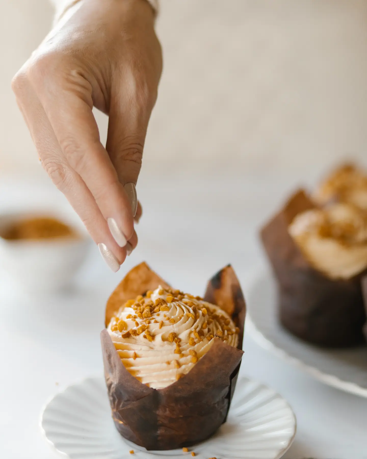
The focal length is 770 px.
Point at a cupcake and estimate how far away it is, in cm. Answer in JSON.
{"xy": [172, 358], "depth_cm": 37.8}
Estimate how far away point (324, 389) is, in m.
0.47
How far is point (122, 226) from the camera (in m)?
0.36
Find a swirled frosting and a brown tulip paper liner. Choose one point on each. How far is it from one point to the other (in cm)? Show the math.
Swirled frosting: pixel (168, 334), depth: about 38.7 cm
Brown tulip paper liner: pixel (186, 394), depth: about 37.1 cm
Offset in the image plane: about 2.8 cm
Depth offset = 38.7 - 37.1 = 1.6 cm
Distance = sqrt(offset in the image plane^2 + depth offset^2) = sqrt(2.8^2 + 1.6^2) = 3.2 cm
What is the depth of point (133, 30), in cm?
40.5
